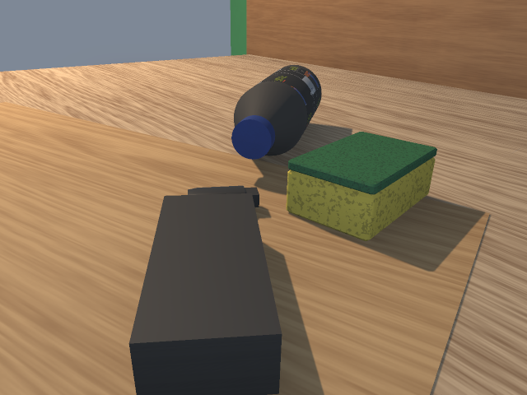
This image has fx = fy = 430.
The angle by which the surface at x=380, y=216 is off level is 90 degrees.
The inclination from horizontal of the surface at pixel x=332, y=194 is 90 degrees.
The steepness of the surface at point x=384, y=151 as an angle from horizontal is 0 degrees.
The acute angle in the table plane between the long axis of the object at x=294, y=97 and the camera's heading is 13 degrees.
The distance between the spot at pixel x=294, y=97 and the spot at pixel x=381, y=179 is 140 millimeters.
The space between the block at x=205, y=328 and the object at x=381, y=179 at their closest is 36 millimeters.
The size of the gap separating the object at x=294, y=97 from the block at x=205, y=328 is 84 millimeters.
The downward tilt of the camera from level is 24 degrees.
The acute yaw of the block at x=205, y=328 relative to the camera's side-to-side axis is 84 degrees.
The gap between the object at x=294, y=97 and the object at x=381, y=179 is 40 millimeters.
